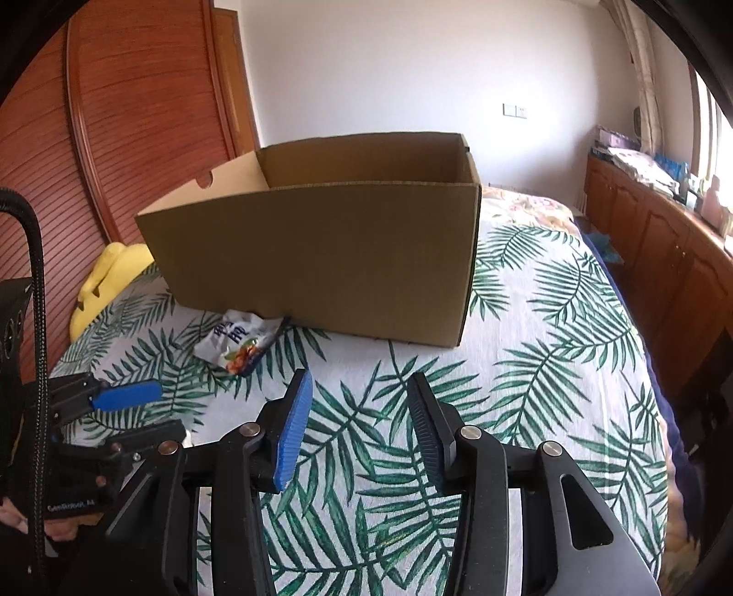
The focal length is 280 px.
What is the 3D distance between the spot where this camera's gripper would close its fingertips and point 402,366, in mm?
71

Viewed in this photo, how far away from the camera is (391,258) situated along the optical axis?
161mm

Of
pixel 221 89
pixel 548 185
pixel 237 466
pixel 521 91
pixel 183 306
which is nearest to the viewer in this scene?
pixel 237 466

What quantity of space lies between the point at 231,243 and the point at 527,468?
21.1cm

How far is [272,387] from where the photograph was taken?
0.191 meters

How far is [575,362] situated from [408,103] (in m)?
1.932

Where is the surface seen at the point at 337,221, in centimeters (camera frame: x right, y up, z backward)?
(-1.2, 4.6, -15.3)

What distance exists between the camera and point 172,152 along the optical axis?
2.530 feet

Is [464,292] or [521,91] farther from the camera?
[521,91]

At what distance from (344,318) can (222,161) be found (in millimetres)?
1207

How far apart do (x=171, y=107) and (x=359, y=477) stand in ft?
4.019

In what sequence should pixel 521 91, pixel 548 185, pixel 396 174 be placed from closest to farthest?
pixel 396 174 < pixel 521 91 < pixel 548 185

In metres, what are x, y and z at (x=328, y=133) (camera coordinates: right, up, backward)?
(-0.225, 1.256, -1.802)

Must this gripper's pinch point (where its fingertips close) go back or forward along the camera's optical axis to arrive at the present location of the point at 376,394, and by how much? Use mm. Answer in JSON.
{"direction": "forward", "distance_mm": 49}

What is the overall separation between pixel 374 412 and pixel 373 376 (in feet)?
0.092

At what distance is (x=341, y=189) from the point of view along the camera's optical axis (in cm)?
13.9

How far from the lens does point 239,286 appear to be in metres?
0.221

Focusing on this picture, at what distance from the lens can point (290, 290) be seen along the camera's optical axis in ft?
0.673

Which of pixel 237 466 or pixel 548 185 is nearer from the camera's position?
pixel 237 466

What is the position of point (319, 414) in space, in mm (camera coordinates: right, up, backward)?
(-26, -71, -172)

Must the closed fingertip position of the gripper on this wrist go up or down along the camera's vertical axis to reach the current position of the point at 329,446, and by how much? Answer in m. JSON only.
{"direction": "down", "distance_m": 0.049}

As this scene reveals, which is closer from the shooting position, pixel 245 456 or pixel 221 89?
pixel 245 456

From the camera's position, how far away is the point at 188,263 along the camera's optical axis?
0.220m

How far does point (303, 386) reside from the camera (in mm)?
104

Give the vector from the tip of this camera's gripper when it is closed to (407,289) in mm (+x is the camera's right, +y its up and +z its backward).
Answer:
(29, 46, -44)

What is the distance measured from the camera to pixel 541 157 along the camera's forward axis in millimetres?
1448

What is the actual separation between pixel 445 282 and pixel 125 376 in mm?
304
